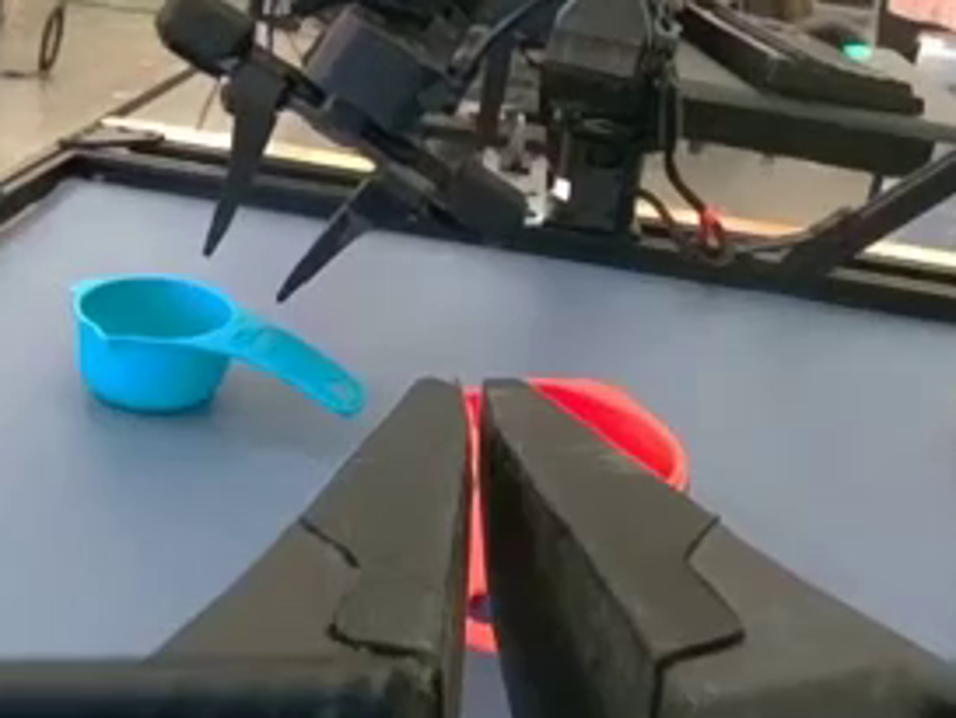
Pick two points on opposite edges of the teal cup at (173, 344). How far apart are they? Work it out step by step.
Actual size ≈ 10.3 cm
Endpoints: (75, 344), (309, 344)
Apparent size = 309 - 75 = 234 px
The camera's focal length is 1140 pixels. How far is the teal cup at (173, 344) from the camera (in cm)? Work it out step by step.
Distance = focal length · actual size / apparent size = 1140 · 10.3 / 234 = 50.2 cm
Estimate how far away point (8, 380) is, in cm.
50.8
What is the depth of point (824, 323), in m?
0.728
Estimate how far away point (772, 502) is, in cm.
49.7
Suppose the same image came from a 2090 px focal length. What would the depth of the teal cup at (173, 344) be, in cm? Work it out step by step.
Distance = focal length · actual size / apparent size = 2090 · 10.3 / 234 = 92.0 cm
